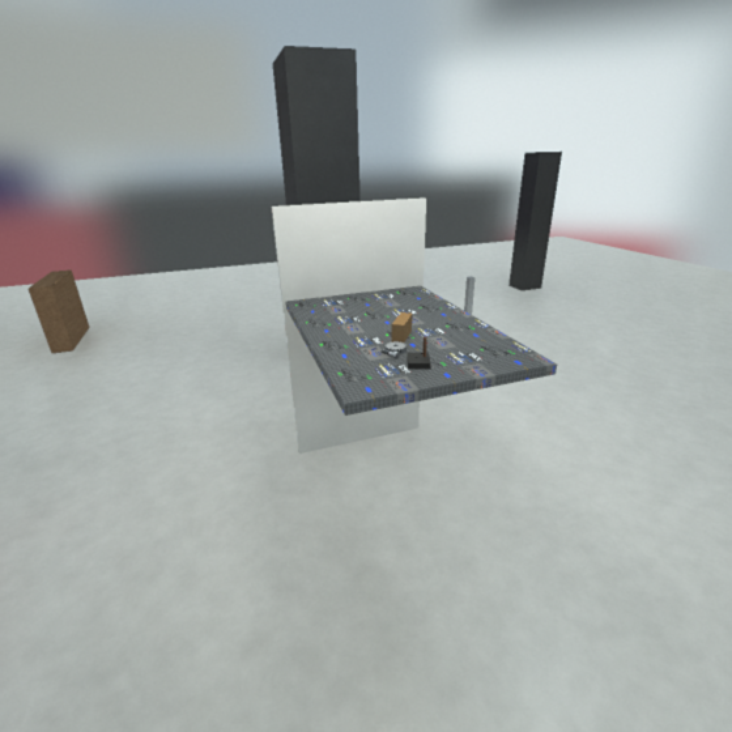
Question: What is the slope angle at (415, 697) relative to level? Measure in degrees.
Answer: 0°

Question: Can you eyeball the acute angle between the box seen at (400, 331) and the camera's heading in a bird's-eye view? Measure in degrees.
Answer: 19°

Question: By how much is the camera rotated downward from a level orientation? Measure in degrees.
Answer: 26°

